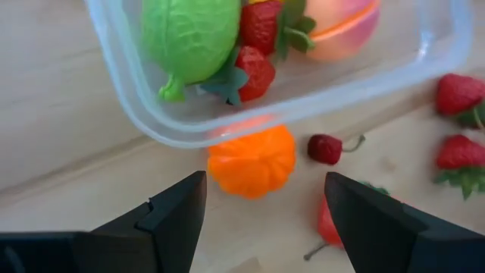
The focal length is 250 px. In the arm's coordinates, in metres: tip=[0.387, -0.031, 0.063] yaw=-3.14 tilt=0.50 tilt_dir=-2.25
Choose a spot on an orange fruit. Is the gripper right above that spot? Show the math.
Orange fruit: pixel (251, 161)
Spot straight below the gripper: (251, 176)
Gap right in the image ≈ 0.000 m
Gap up in the image ≈ 0.008 m
Image right, in the arm's axes = (cos(yaw), sin(yaw)) = (cos(-3.14), sin(-3.14)) = (-1.000, -0.002)
Image up, in the arm's axes = (-sin(yaw), cos(yaw)) = (0.002, -1.000)
Move = gap right × image right + gap up × image up = 0.000 × (-1.000, -0.002) + 0.008 × (0.002, -1.000) = (0.000, -0.008) m
New position = tip + move = (0.387, -0.031) + (0.000, -0.008) = (0.387, -0.039) m
Length of the move = √(0.000² + (-0.008)²) = 0.008 m
Lined up (within 0.02 m)? 0.008 < 0.02, so yes
